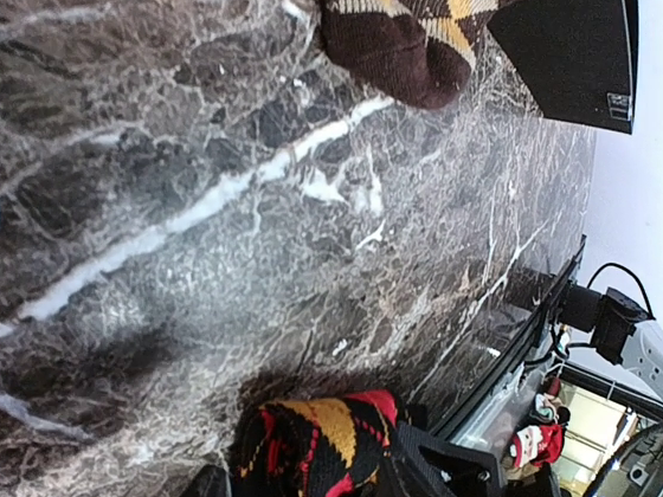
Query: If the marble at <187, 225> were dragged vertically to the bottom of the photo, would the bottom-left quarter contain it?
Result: Yes
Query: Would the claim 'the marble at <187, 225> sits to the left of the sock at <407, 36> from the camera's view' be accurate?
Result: Yes
